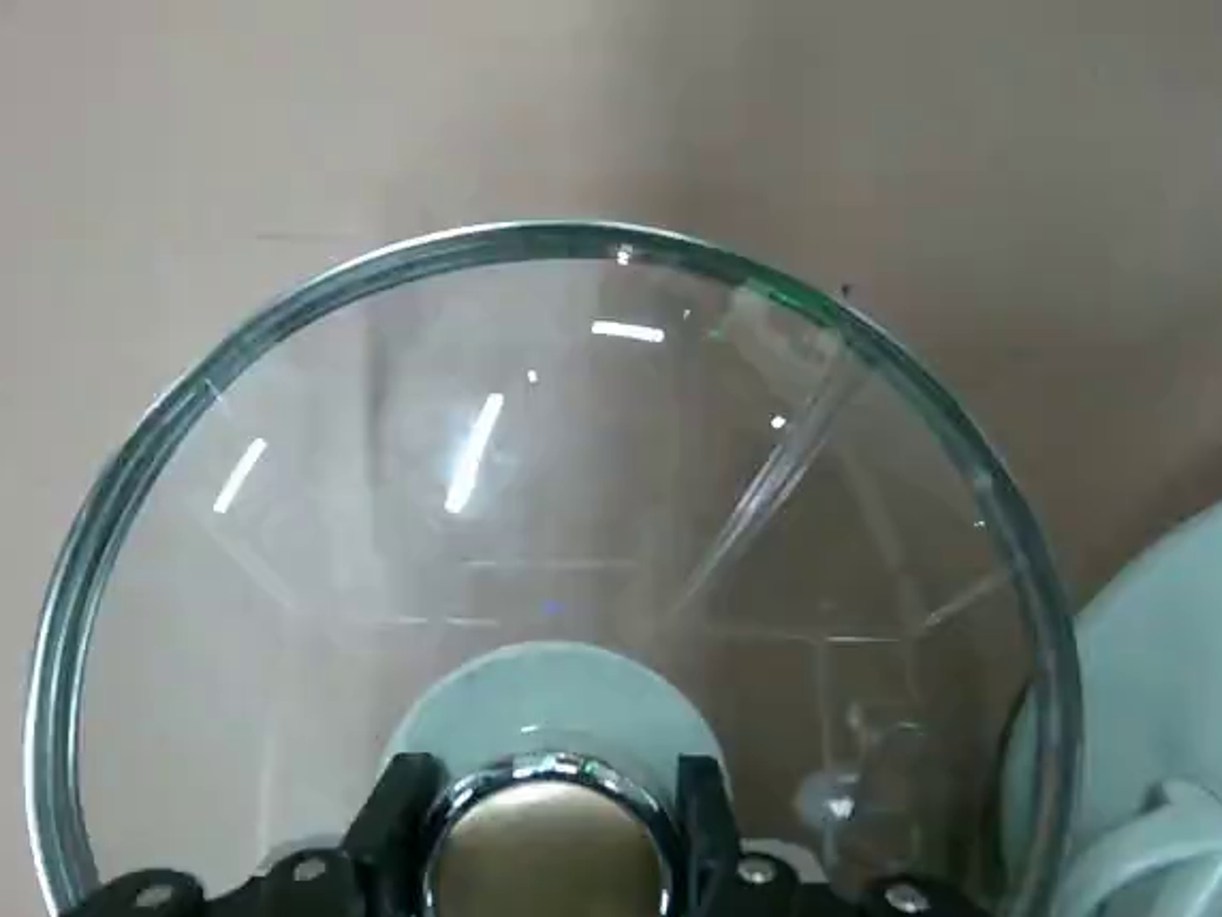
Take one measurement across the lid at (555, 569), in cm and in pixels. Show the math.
Actual size ≈ 22.1 cm
Edge pixels: (59, 560), (1055, 580)
Size in pixels = √((1055 - 59)² + (580 - 560)²) = 996 px
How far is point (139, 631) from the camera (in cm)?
28.3
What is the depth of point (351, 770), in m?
0.297
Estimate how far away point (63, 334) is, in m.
0.290
